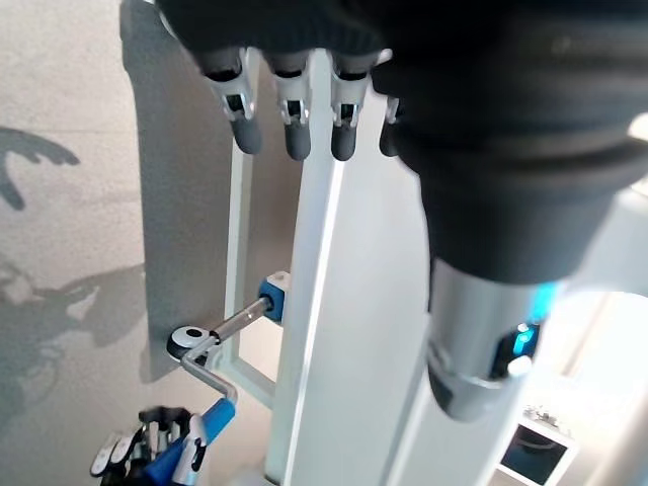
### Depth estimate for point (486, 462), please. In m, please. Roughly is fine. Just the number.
0.27

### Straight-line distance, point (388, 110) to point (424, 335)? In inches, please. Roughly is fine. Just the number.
8

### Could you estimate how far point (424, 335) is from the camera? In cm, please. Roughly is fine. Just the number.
29

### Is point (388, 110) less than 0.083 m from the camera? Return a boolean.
false

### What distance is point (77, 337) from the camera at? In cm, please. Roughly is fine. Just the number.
63

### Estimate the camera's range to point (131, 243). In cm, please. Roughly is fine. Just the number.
66

